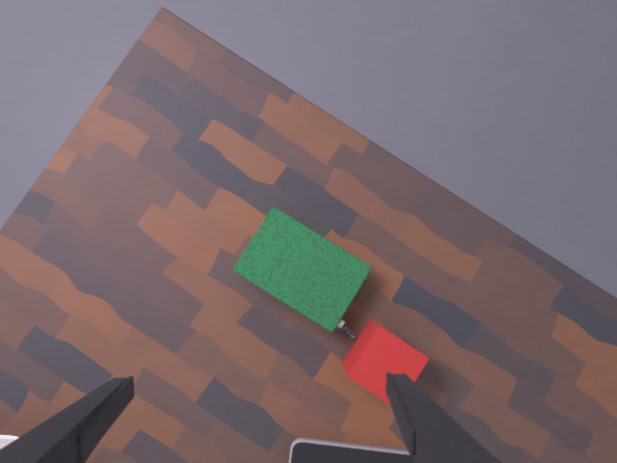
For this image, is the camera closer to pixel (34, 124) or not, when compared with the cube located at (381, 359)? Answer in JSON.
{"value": false}
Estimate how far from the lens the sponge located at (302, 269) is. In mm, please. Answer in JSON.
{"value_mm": 419}
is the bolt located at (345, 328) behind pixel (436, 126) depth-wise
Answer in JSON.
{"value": false}
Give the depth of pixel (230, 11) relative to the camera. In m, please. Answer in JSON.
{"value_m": 1.170}
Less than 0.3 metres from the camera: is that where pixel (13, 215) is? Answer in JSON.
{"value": false}
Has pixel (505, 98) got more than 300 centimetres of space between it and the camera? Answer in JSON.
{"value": false}
